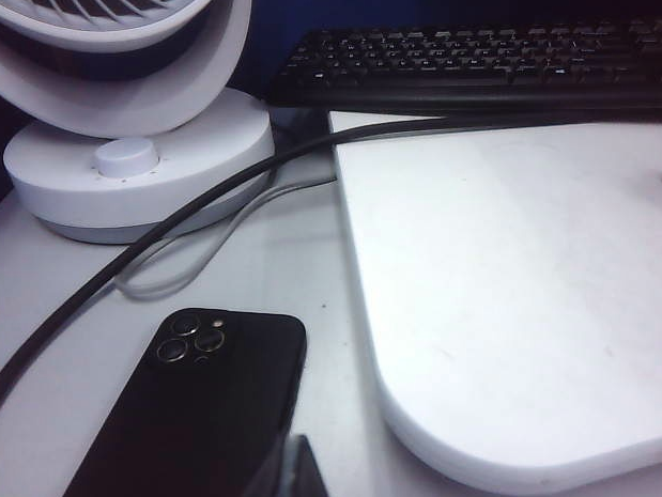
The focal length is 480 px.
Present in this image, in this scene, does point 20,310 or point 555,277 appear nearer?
point 555,277

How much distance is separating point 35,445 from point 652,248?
310 mm

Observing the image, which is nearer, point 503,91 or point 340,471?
point 340,471

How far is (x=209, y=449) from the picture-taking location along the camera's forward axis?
211mm

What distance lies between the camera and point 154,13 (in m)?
0.304

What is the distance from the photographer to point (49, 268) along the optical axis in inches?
12.86

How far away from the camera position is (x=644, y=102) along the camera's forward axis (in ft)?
1.136

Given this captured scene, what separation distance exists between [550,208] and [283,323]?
6.39 inches

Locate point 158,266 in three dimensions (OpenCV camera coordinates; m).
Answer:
(-0.114, 0.012, 0.323)

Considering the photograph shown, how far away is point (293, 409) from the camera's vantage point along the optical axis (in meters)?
0.231

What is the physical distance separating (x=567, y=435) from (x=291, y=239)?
0.699ft

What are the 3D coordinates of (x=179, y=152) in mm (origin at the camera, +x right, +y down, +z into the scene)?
(-109, -69, 352)

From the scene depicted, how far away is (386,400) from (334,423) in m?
0.049

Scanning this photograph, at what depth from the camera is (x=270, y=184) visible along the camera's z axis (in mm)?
396

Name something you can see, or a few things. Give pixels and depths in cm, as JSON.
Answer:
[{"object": "phone", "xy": [200, 416], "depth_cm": 22.4}]

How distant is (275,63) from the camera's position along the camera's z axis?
1.841ft

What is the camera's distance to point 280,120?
18.33 inches

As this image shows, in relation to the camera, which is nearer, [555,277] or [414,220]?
[555,277]
